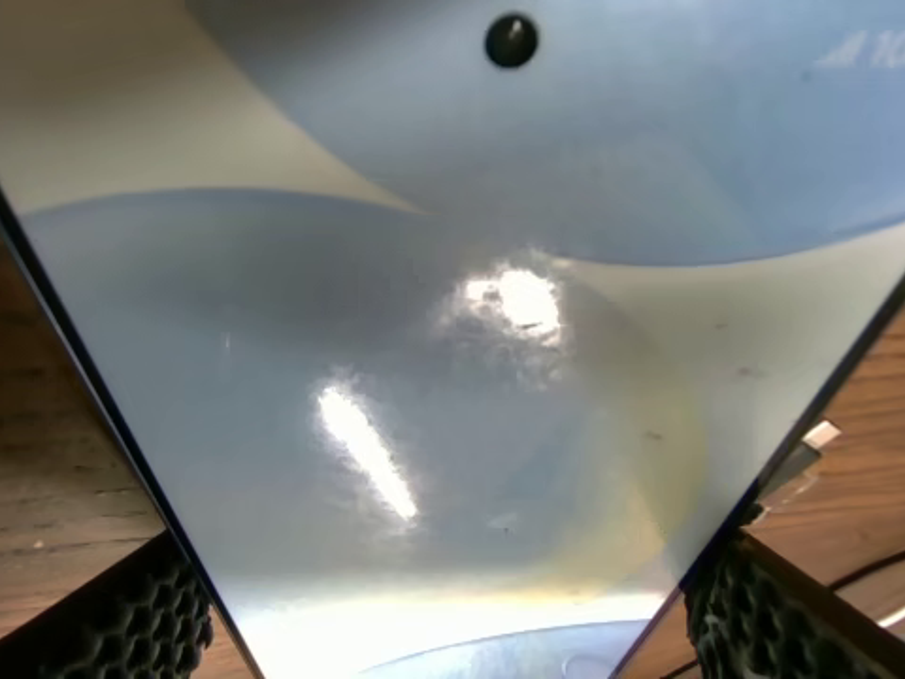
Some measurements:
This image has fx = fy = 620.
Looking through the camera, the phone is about 2.1 in away.
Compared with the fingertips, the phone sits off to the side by 0.2 in right.
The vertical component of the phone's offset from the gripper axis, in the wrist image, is 2.2 in up.
